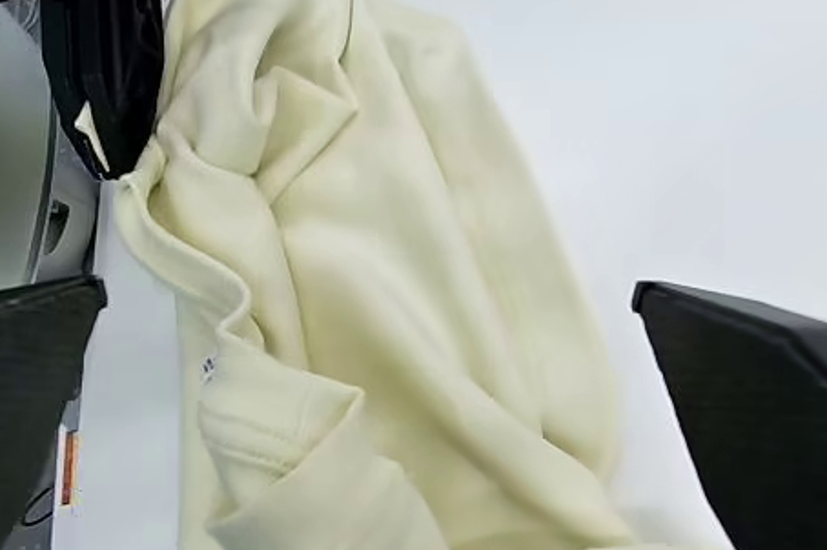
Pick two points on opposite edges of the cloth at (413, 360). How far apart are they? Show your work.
True span ≈ 13.3 cm
Edges: (182, 484), (571, 276)
Span in the image = sqrt((571 - 182)^2 + (484 - 276)^2) = 441 px
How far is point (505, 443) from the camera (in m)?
0.135
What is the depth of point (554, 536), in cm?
13.0
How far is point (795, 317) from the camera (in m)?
0.070
